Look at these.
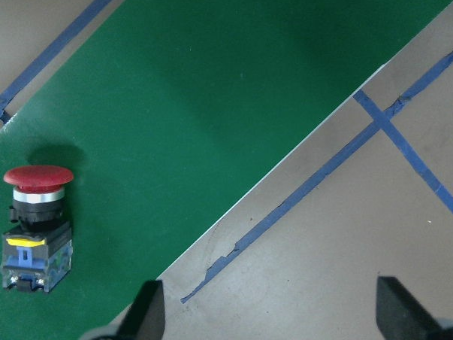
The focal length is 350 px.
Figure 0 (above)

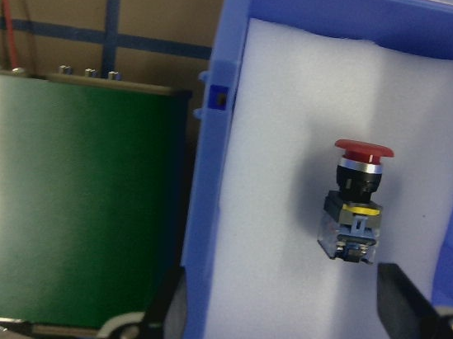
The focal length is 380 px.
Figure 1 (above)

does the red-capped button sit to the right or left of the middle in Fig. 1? Right.
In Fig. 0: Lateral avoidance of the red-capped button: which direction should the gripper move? Right.
